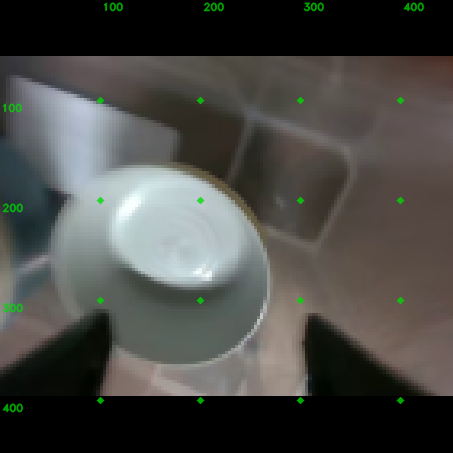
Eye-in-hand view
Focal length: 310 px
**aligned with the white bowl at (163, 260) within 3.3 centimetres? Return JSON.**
{"estimate": false}

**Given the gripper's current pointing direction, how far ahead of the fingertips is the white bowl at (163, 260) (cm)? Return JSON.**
{"estimate_cm": 11.1}

